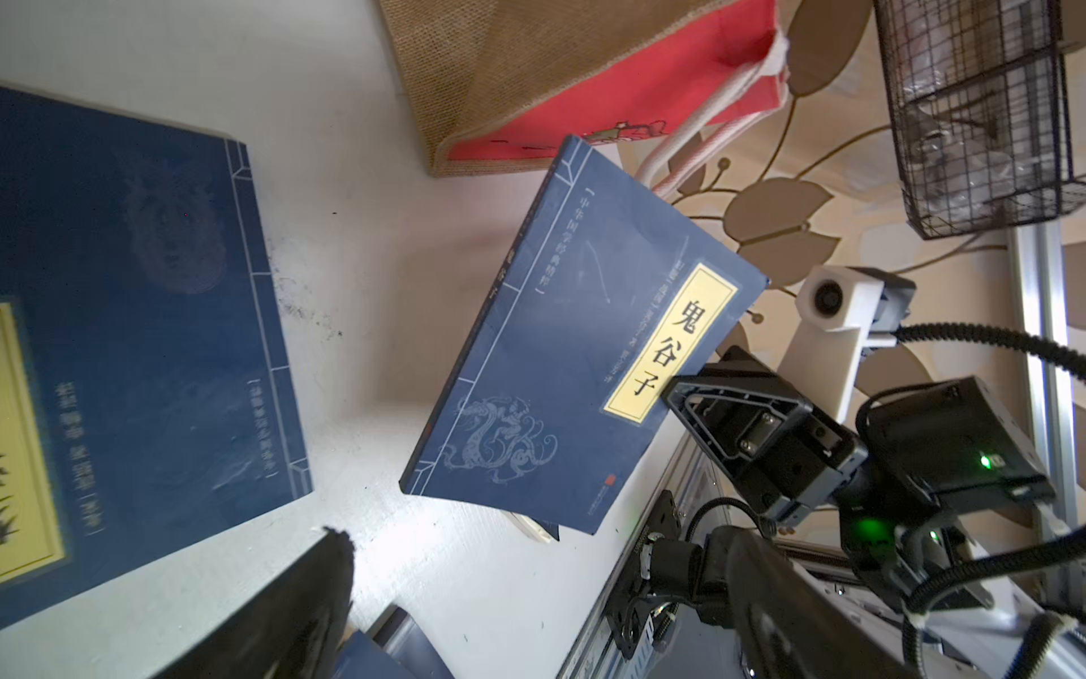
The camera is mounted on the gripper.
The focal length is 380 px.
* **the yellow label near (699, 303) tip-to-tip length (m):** 0.097
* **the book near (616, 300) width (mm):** 186
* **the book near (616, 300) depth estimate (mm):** 205
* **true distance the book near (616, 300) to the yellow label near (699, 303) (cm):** 5.4
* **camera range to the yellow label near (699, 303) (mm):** 221
